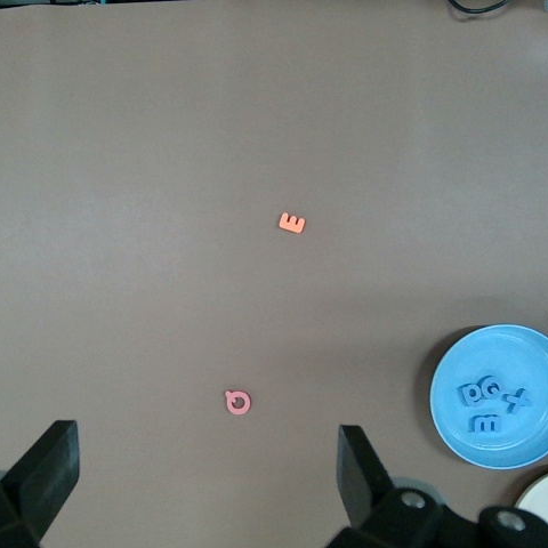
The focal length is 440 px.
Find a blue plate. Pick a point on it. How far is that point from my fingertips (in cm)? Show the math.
Where the fingertips would meet: at (208, 446), depth ~ 16.4 cm
Blue plate: at (502, 387), depth ~ 61.0 cm
Forward = object depth - fingertip depth = 61.0 - 16.4 = 44.6 cm
Right of the fingertips ~ 38.1 cm
Down from the fingertips ~ 8.9 cm
Straight-line distance = sqrt(forward**2 + right**2 + down**2) = sqrt(44.6**2 + 38.1**2 + 8.9**2) = 59.3 cm
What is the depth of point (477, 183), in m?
0.61
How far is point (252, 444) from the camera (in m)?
0.62
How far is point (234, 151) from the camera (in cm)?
60.8
